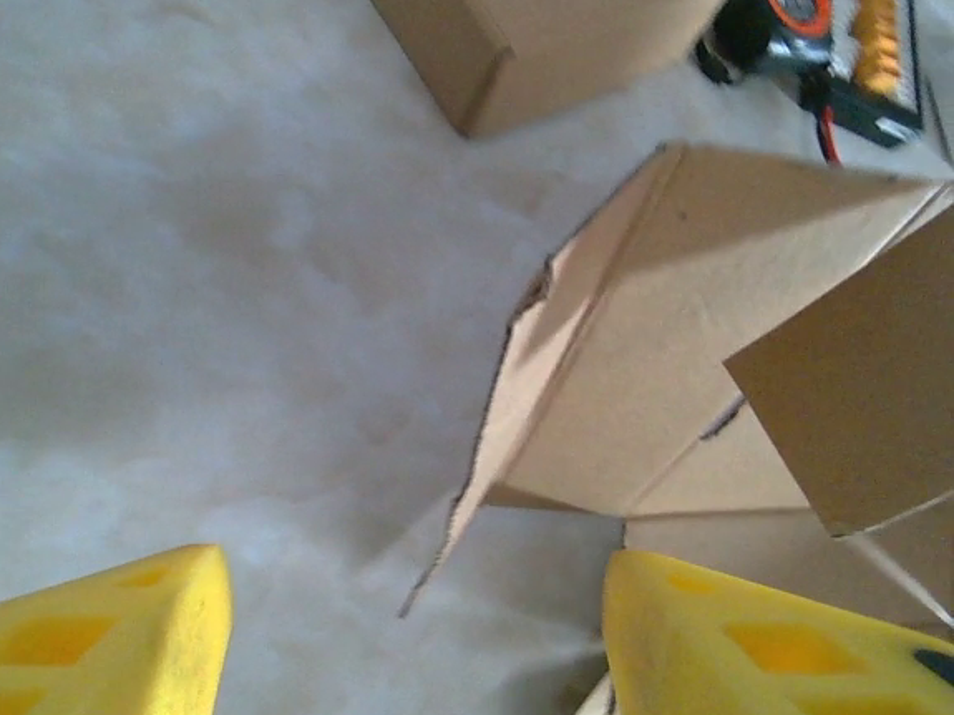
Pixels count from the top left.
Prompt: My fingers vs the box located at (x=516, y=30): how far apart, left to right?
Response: 3.8 cm right.

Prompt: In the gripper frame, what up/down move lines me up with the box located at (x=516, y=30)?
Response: 7.1 cm up.

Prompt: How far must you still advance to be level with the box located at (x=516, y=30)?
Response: 20.7 cm.

